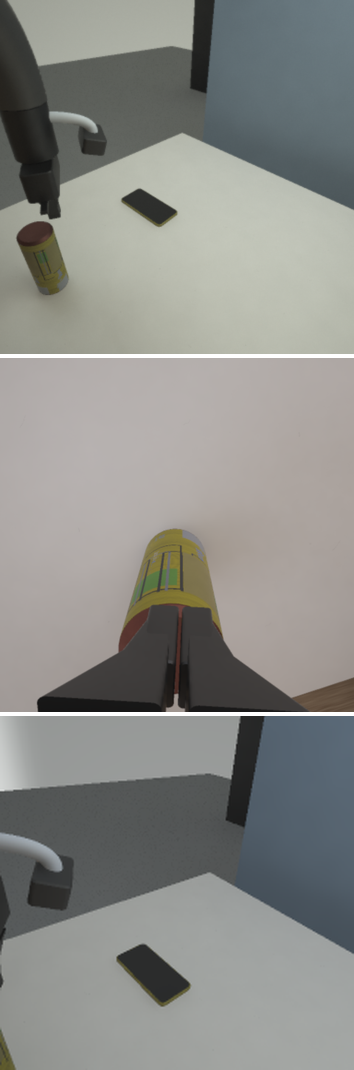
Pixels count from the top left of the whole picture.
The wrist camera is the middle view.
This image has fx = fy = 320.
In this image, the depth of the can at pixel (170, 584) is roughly 17 cm.
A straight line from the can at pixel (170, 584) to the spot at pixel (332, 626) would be 21 cm long.
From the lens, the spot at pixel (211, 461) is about 26 cm away.
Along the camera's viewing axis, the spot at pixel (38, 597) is 30 cm out.
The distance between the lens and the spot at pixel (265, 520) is 27 cm.
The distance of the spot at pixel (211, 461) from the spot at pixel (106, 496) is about 9 cm.
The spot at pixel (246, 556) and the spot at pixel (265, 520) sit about 4 cm from each other.
